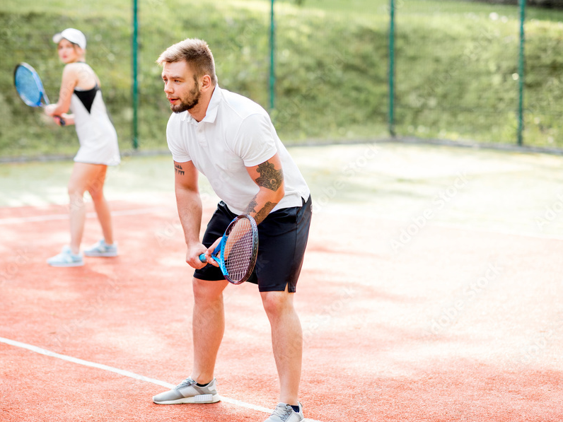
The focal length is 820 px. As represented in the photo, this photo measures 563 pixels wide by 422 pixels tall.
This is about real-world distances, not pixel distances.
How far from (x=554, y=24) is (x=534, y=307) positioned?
13042 millimetres

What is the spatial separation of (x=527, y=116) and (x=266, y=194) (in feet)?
46.8

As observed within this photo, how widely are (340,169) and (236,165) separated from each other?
9235 mm

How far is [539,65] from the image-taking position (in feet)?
60.6

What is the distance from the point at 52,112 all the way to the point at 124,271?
1.45 meters

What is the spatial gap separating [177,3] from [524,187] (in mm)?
11452

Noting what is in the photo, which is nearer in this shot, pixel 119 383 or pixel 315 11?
pixel 119 383

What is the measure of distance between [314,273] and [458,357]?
2.10 meters

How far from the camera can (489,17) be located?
19696 millimetres

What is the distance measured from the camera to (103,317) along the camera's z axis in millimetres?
5510

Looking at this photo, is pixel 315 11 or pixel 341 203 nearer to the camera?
pixel 341 203

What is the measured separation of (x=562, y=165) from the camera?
1329cm

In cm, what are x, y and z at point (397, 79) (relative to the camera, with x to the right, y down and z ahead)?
(288, -326, 2044)

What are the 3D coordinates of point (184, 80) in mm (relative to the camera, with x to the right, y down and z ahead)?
(-428, -577, 3636)

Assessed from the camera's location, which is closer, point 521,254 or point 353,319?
point 353,319

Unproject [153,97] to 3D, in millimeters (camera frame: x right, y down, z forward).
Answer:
(-2707, -2402, 17291)

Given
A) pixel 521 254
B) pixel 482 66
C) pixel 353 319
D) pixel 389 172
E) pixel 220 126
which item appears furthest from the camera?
pixel 482 66

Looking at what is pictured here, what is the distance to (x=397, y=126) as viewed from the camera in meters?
19.5

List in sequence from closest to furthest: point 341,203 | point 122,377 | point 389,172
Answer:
1. point 122,377
2. point 341,203
3. point 389,172

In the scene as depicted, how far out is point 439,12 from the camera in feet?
62.6

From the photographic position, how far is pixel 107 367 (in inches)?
179

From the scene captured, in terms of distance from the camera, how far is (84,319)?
5437mm

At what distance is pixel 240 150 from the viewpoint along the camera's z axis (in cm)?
366
